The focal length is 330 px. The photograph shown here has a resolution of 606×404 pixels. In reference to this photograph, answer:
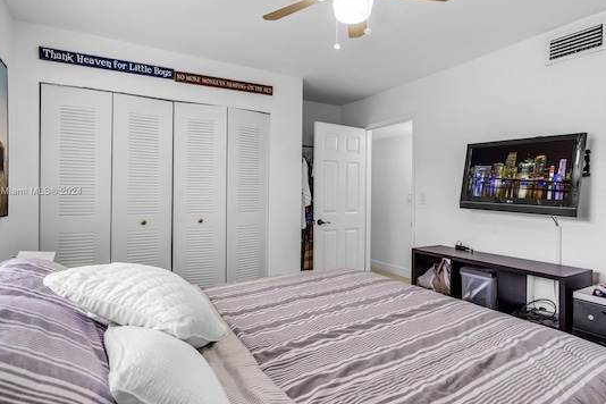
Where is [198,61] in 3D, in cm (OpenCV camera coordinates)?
(-104, -139, 327)

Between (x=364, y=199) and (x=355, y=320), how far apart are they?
3.10 m

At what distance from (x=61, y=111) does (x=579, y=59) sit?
4127mm

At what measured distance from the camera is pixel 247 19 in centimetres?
253

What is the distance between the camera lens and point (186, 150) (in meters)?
3.22

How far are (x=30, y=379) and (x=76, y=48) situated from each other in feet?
10.0

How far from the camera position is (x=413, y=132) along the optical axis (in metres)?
3.88

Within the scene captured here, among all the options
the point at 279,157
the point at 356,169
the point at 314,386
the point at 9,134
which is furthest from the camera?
the point at 356,169

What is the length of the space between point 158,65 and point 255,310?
2580mm

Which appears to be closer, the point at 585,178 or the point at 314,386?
the point at 314,386

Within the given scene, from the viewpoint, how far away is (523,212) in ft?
9.09

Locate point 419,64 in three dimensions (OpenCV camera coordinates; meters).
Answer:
(1.18, -1.41, 3.38)

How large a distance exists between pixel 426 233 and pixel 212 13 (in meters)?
3.00

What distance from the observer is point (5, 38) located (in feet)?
7.68

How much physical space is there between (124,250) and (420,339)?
264cm

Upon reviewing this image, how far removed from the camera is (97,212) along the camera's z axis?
287 centimetres

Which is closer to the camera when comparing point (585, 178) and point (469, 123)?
point (585, 178)

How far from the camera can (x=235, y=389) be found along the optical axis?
97 cm

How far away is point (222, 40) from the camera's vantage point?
9.46 feet

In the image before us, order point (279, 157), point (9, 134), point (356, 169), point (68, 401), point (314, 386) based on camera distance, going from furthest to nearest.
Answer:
point (356, 169) > point (279, 157) > point (9, 134) > point (314, 386) > point (68, 401)

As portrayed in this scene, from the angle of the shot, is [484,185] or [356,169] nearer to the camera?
[484,185]

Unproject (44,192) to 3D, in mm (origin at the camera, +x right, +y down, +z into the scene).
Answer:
(-2096, -81, 2691)

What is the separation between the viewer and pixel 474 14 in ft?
7.97
